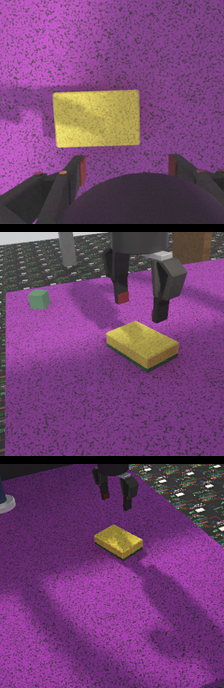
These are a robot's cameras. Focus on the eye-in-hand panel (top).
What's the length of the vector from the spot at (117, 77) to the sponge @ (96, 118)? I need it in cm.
6.5 centimeters
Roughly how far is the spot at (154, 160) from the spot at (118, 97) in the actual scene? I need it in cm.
10.8 centimeters
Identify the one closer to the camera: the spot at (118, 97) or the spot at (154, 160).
the spot at (118, 97)
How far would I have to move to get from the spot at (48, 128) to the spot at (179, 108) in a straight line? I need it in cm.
18.5 centimeters
